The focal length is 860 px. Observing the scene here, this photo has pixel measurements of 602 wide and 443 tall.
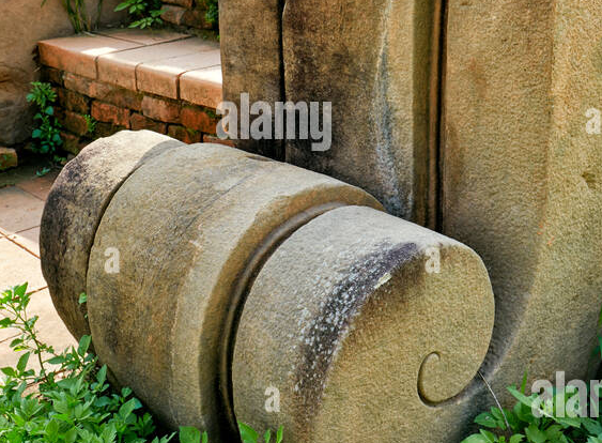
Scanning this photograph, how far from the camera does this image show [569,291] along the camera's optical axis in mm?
1806

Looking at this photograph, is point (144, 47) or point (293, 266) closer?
point (293, 266)

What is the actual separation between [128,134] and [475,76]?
2.97ft

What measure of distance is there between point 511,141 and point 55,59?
273 centimetres

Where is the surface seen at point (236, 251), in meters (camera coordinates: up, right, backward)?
(-0.06, -0.12, -1.62)

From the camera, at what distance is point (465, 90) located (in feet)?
5.66

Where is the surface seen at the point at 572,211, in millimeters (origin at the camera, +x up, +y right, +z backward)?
(22, 542, -1734)

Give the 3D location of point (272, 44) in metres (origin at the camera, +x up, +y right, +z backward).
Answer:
(0.44, -0.07, -2.09)

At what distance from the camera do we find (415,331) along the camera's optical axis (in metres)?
1.53

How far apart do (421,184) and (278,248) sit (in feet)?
1.36

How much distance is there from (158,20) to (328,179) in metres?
2.66

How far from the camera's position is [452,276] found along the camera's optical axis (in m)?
1.55

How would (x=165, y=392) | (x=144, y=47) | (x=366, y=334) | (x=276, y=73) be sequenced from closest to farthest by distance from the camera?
(x=366, y=334), (x=165, y=392), (x=276, y=73), (x=144, y=47)

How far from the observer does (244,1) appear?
6.93 ft

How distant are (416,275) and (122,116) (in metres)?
2.36

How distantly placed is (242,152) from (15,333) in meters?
1.13

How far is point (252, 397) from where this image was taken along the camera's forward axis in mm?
1561

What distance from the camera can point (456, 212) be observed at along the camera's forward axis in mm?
1824

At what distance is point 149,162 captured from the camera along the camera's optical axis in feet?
6.44

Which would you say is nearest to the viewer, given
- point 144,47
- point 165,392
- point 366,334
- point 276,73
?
point 366,334

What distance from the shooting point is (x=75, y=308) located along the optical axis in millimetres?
2046

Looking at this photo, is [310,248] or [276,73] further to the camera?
[276,73]

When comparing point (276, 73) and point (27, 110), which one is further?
point (27, 110)
